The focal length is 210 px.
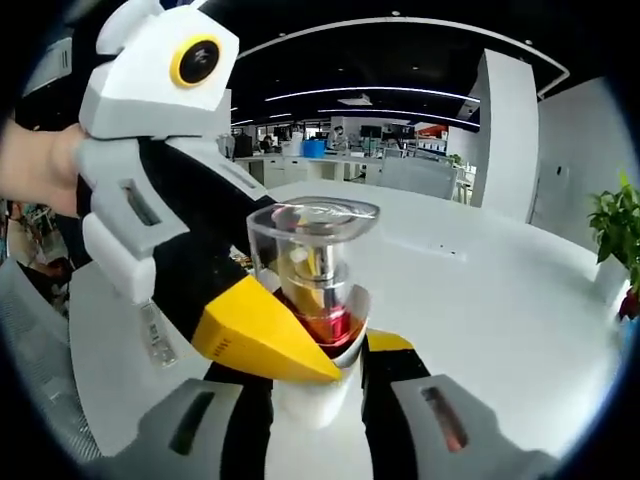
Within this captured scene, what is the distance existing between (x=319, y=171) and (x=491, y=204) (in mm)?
2311

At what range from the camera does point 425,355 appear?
0.582 ft

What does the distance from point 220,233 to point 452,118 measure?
6.258 m

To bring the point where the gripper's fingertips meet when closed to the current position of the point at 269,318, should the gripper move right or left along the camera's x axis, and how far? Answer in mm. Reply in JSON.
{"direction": "left", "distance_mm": 25}

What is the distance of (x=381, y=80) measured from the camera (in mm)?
3412

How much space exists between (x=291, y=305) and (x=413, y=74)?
4635mm

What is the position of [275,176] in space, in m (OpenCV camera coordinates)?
(-0.623, -0.910, 2.911)

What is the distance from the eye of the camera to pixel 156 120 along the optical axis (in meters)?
0.063

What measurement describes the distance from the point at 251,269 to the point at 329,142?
5.291 metres

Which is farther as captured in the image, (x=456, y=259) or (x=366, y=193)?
(x=366, y=193)

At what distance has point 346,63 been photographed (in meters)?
2.847

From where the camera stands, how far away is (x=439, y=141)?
4.353 m

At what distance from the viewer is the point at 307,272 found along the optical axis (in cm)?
6.6

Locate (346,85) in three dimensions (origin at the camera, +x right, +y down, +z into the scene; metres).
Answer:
(0.642, -3.547, 3.877)

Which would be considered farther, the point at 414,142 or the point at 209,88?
the point at 414,142

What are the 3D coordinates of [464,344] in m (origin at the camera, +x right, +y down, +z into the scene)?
(0.171, 0.123, 0.179)

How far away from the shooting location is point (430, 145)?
4526mm

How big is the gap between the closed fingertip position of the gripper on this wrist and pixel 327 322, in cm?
6.3

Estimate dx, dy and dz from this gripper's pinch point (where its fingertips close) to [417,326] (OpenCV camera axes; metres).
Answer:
(0.107, 0.049, 0.089)

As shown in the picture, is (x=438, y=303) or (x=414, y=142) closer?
(x=438, y=303)

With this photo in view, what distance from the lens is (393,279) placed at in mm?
307

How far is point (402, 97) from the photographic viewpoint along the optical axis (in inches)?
163.56

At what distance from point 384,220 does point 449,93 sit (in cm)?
471.7

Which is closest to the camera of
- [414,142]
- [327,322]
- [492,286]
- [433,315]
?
[327,322]

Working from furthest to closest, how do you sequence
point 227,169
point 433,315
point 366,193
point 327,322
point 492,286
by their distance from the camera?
point 366,193 → point 492,286 → point 433,315 → point 227,169 → point 327,322

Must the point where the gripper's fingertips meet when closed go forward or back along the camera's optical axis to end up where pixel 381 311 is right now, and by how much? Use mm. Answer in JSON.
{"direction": "forward", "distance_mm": 118}

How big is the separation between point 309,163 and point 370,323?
258.6cm
